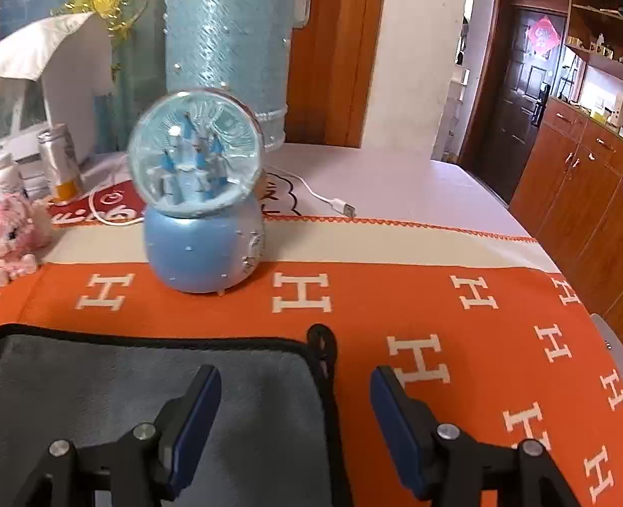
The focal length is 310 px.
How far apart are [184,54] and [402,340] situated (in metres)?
0.323

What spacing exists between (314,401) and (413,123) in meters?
0.552

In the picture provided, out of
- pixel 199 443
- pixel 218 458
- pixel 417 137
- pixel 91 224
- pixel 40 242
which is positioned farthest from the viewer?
pixel 417 137

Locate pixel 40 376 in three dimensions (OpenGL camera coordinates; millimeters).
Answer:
(-196, -82, -143)

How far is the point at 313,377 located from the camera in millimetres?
176

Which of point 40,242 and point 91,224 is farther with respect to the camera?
point 91,224

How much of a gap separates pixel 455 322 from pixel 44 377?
13.19 inches

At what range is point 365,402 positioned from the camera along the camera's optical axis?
0.594ft

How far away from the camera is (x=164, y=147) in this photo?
0.186m

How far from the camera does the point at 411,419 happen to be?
0.258 feet

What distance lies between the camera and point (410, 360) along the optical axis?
21.1 centimetres

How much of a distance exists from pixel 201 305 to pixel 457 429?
20.5cm

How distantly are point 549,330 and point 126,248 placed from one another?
1.476 feet

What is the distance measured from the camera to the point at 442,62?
465 millimetres

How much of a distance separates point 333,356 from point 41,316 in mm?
258

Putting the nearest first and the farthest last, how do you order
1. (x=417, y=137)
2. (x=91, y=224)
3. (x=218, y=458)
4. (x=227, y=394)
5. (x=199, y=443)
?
(x=199, y=443) < (x=218, y=458) < (x=227, y=394) < (x=91, y=224) < (x=417, y=137)

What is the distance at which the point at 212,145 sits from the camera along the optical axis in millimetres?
191

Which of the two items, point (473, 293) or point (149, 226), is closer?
point (149, 226)

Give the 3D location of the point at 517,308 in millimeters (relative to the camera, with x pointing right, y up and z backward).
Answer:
(218, -50, -269)

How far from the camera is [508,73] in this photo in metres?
2.142

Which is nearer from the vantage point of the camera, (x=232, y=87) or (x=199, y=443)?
(x=199, y=443)

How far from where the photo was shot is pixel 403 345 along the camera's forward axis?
22.0cm

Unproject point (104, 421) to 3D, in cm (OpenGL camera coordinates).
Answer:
(-12.6, -9.8, -13.5)
